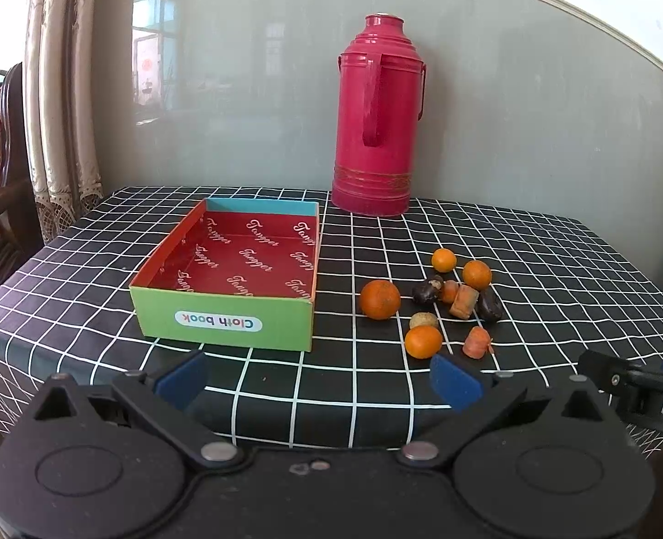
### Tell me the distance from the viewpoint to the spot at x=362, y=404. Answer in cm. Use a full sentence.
Along the camera's viewing axis, the spot at x=362, y=404 is 24.7cm out.

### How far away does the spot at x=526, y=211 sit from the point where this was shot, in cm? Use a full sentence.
Seen from the camera, the spot at x=526, y=211 lies at a depth of 69.9cm.

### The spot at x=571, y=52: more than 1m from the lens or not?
No.

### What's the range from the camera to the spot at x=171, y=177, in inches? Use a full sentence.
The range from the camera to the spot at x=171, y=177 is 27.5in.

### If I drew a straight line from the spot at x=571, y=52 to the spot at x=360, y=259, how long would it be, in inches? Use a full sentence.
The spot at x=571, y=52 and the spot at x=360, y=259 are 28.2in apart.

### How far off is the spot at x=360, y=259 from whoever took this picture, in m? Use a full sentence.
The spot at x=360, y=259 sits 0.446m from the camera.

